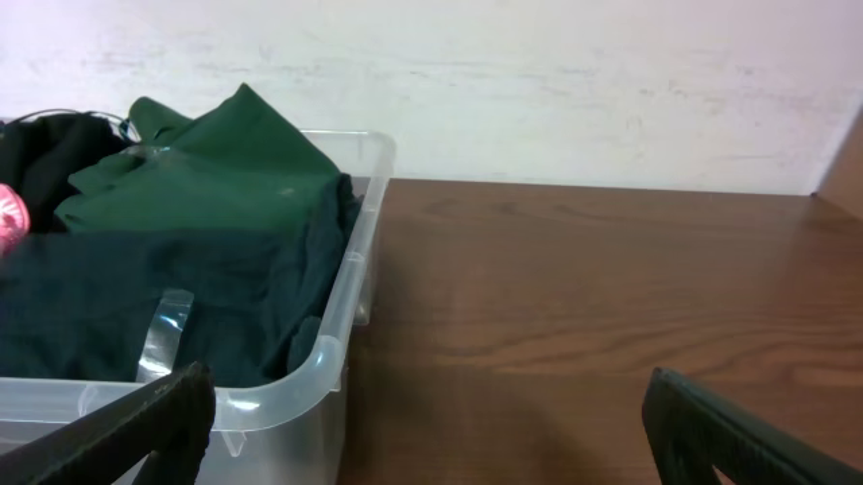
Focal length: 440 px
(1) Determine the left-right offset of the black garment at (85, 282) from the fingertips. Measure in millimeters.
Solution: left 158
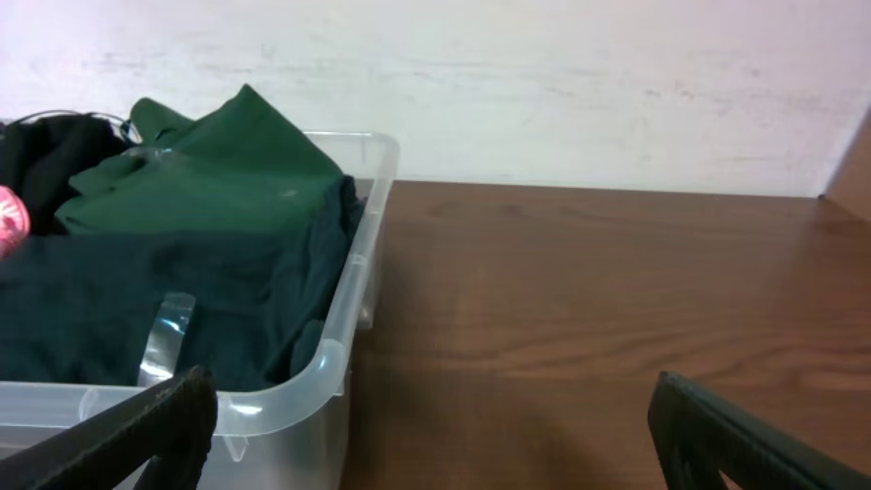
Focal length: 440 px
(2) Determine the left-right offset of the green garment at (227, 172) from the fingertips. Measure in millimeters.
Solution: left 137
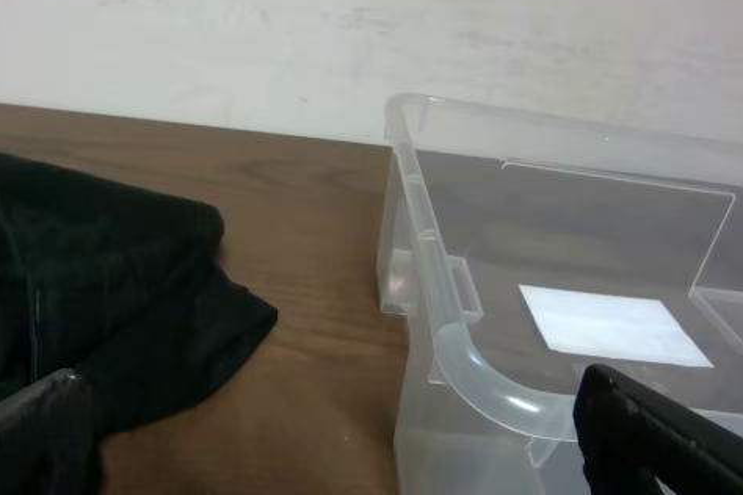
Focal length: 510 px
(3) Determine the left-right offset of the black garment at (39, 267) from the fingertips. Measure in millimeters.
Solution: left 135
